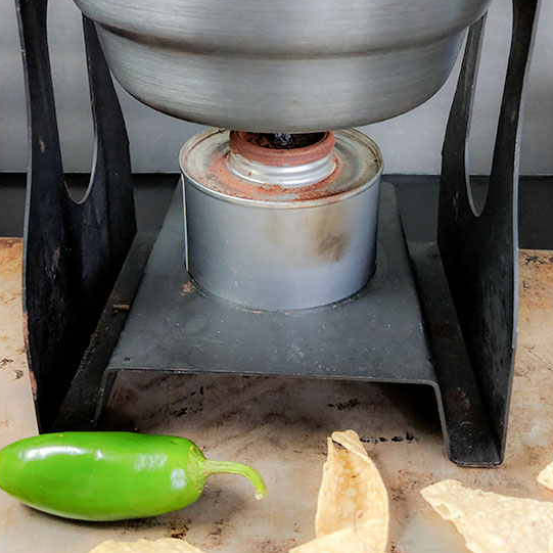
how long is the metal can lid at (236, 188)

0.085 meters.

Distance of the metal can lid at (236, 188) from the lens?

0.509 meters.

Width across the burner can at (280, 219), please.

0.081 meters.

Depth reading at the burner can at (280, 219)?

0.497 meters.

